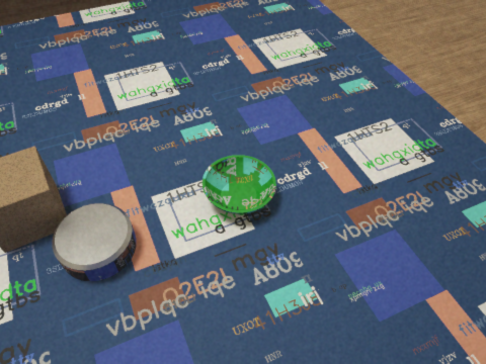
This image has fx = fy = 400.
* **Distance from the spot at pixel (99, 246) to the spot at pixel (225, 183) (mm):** 173
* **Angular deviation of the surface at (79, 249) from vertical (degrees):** 90
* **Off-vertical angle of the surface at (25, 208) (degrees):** 0
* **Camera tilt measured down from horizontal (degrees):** 51
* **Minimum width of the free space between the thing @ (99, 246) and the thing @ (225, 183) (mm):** 90
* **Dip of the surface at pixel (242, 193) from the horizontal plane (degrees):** 0
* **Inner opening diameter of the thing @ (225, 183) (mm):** 83
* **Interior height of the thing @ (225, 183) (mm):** 26
